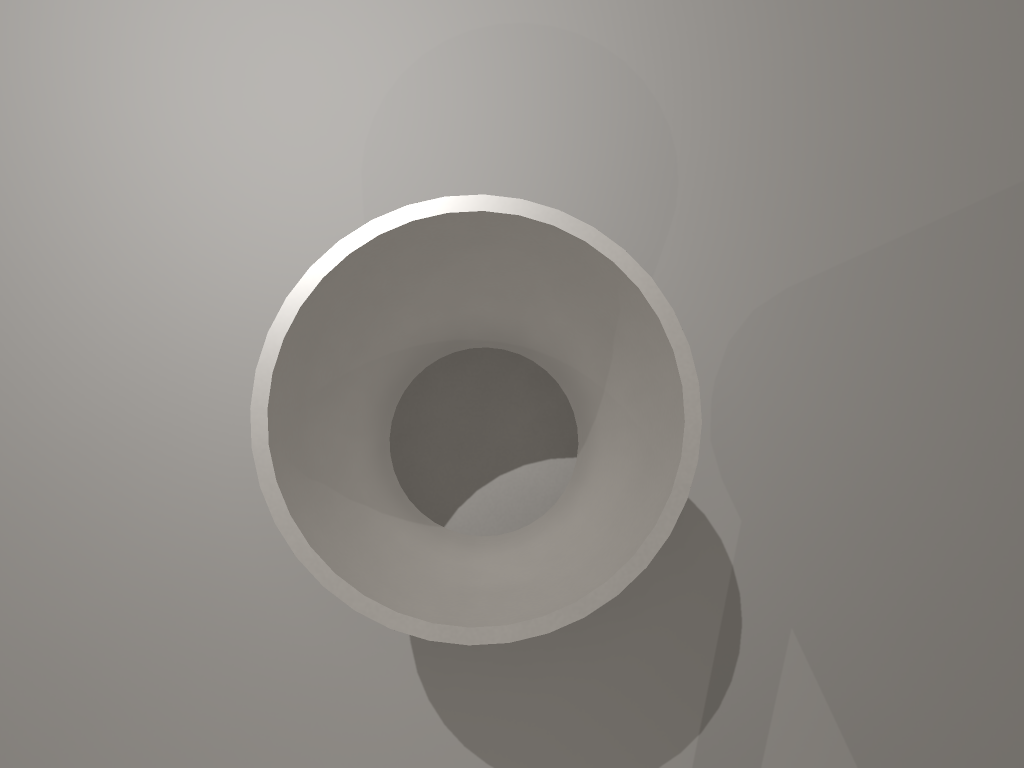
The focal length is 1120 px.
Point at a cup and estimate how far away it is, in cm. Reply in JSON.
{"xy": [475, 419], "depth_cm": 29.3}
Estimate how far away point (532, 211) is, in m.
0.200
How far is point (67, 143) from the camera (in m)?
0.303
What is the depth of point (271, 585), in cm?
29.3
